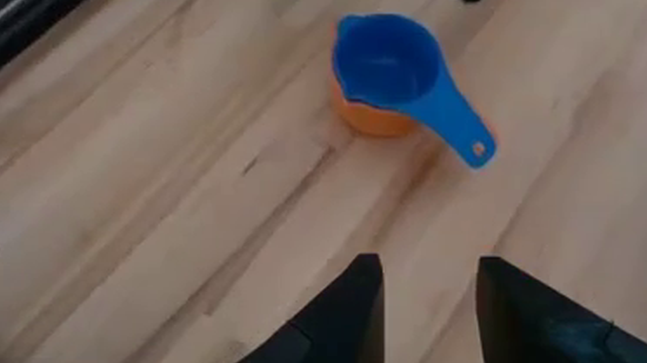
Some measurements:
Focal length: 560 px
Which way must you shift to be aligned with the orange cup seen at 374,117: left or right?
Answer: left
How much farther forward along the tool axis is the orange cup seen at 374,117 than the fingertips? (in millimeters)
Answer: 318 mm
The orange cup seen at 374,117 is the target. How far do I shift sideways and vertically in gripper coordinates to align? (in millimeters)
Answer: left 20 mm and down 39 mm
